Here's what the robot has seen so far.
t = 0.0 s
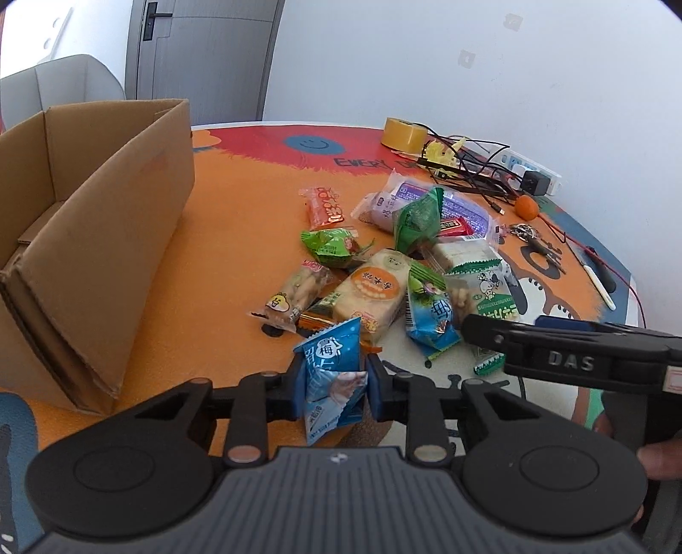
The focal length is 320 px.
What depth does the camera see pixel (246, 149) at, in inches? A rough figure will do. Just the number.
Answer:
15
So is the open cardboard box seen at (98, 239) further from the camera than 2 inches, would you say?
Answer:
yes
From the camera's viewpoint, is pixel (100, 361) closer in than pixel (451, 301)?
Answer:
yes
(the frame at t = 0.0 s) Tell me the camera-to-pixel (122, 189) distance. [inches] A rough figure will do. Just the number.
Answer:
5
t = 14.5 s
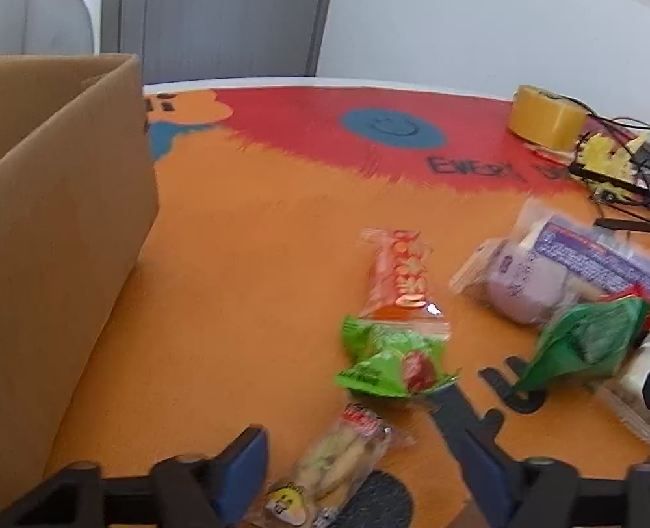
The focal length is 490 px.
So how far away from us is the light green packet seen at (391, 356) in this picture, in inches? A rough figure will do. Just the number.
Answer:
7
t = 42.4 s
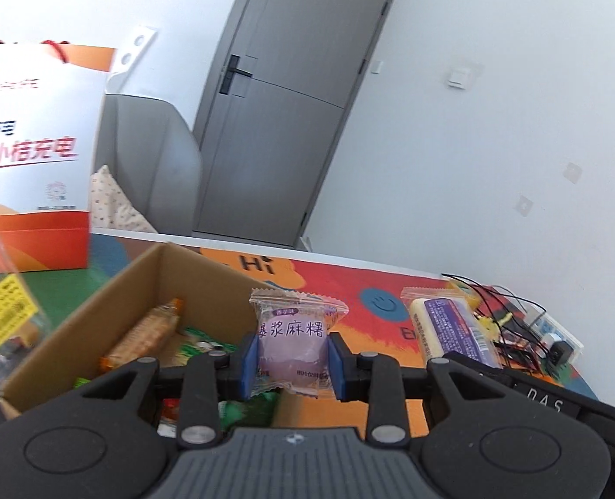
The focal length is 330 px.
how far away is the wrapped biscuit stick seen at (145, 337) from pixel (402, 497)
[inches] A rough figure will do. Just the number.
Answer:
10
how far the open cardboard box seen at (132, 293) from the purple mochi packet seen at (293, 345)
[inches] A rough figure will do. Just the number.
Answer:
7
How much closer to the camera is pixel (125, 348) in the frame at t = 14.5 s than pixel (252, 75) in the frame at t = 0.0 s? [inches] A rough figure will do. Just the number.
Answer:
55
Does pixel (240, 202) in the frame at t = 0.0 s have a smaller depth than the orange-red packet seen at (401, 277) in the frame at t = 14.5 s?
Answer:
no
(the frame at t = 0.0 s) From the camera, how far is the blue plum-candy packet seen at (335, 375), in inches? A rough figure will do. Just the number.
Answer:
5
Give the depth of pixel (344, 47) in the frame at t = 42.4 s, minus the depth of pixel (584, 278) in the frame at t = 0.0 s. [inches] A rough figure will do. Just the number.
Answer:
52
